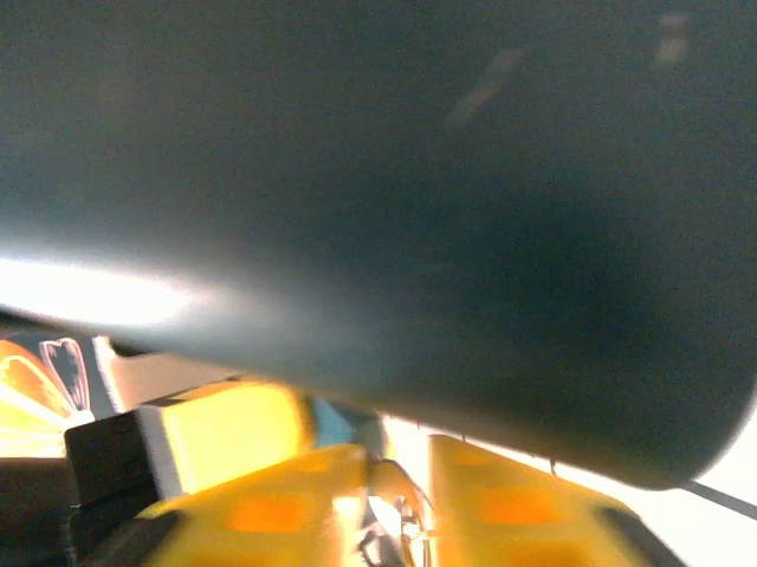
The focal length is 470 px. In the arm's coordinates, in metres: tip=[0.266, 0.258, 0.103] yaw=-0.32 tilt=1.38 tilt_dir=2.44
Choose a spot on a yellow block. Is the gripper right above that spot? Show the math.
Yellow block: at (226, 431)
Where the gripper would land: (754, 418)
Gap right in the image ≈ -0.020 m
Gap up in the image ≈ 0.002 m
Image right, in the arm's axes = (cos(yaw), sin(yaw)) = (cos(-0.32), sin(-0.32)) = (0.949, -0.315)
Image up, in the arm's axes = (-sin(yaw), cos(yaw)) = (0.315, 0.949)
Move = gap right · image right + gap up · image up = -0.020 · (0.949, -0.315) + 0.002 · (0.315, 0.949) = (-0.018, 0.008) m
New position = tip + move = (0.266, 0.258) + (-0.018, 0.008) = (0.248, 0.266) m
Distance to move = √((-0.018)² + 0.008²) = 0.01970 m
Lined up (within 0.02 m)? 0.01970 < 0.02, so yes
